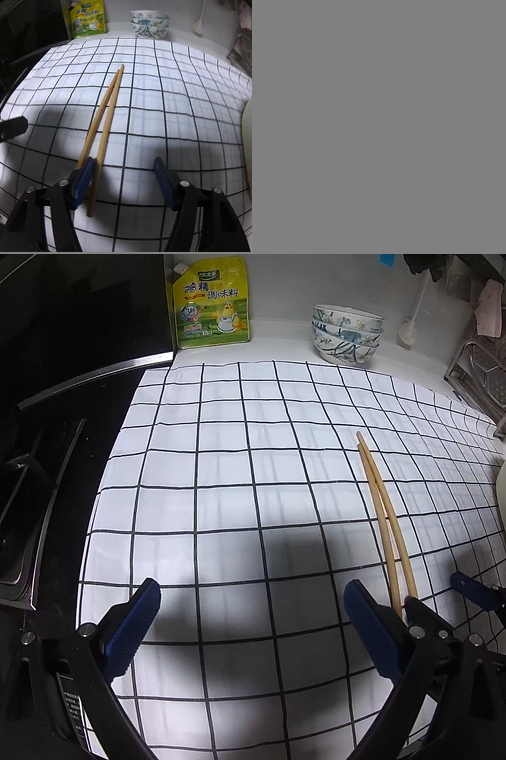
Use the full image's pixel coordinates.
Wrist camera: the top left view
Prompt: how far away is point (124, 99) from the checked cloth near (162, 97)
A: 1.6 inches
B: 2.2 inches
Response: B

Prompt: how far away is point (139, 227) from point (105, 178)
A: 1.4 inches
B: 2.5 inches
Response: B

Prompt: how far away is point (61, 40) from point (66, 58)
A: 7.7 inches
B: 13.2 inches
Response: A

Prompt: how far away is point (24, 157) from point (35, 77)
A: 7.5 inches
B: 4.8 inches
C: 3.1 inches
Response: A

